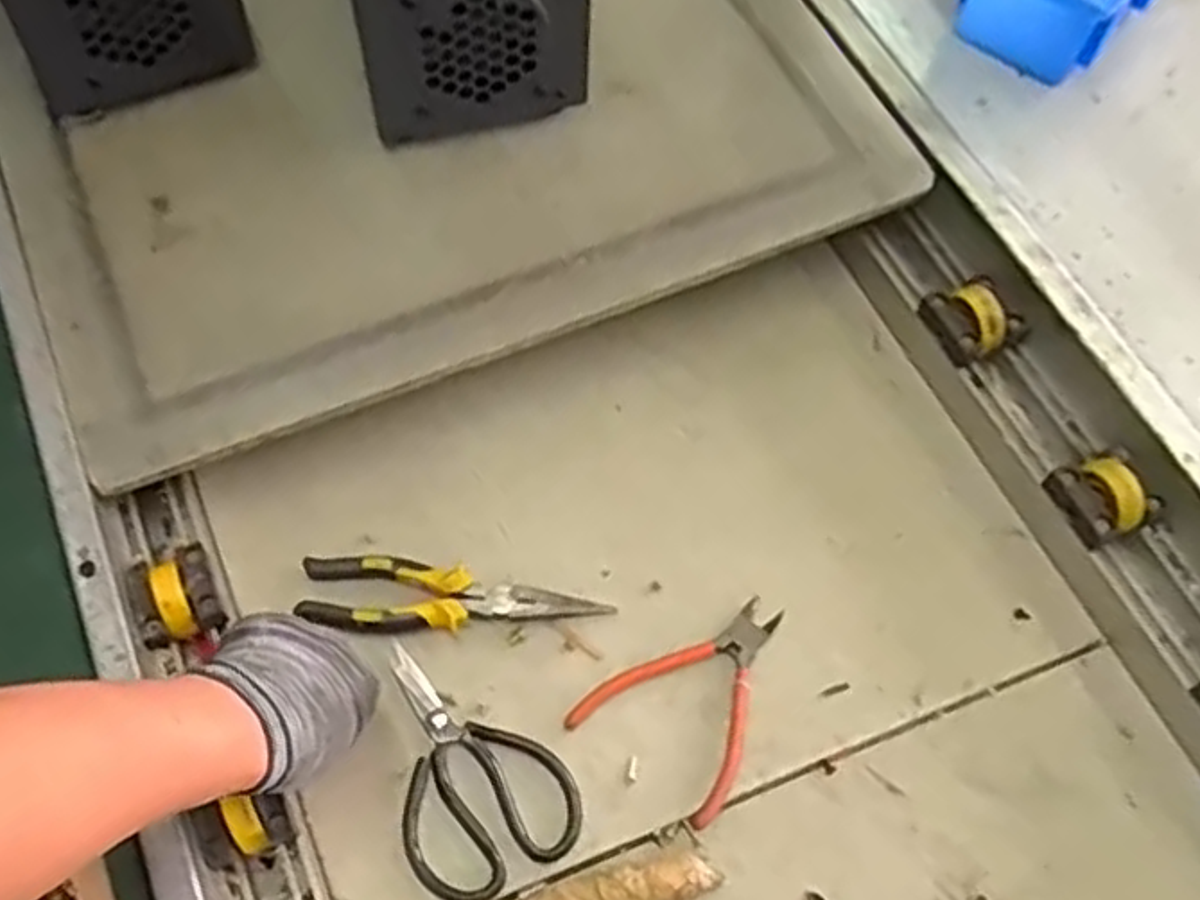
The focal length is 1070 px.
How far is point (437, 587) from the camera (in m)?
0.68
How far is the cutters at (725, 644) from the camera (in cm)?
65.6
